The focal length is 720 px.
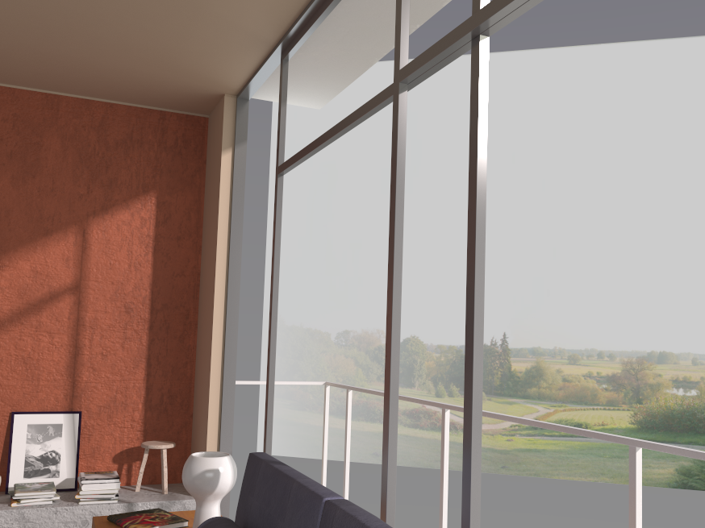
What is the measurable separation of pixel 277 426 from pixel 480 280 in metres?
21.4

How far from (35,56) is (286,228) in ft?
61.5

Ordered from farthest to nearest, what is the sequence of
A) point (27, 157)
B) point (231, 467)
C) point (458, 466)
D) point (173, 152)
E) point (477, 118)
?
point (458, 466)
point (173, 152)
point (27, 157)
point (231, 467)
point (477, 118)

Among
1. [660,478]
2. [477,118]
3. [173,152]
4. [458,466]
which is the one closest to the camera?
[477,118]

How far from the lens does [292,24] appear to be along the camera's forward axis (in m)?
4.05

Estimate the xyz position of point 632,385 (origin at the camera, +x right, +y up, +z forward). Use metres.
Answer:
(7.84, -3.41, 19.83)

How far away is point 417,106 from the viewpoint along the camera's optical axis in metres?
22.6

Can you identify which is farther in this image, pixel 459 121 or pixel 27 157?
pixel 459 121

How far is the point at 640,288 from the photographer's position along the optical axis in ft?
65.8

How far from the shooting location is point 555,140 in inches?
835

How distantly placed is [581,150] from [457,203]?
12.9 ft

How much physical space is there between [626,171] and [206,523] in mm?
20192

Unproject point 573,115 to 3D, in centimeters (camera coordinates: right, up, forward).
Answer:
(653, 439, 2116)

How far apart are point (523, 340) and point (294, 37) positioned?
1787 centimetres

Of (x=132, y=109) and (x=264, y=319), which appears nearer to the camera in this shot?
(x=132, y=109)

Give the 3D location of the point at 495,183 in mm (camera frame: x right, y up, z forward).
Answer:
(4327, 2435, 21609)

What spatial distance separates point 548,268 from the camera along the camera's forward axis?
822 inches

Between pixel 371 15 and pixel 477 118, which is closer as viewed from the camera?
pixel 477 118

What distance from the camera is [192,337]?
5.58 meters

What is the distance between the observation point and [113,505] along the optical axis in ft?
15.5

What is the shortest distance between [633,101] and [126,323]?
18909 mm

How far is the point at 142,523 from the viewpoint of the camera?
3047 mm

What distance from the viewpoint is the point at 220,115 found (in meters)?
5.33
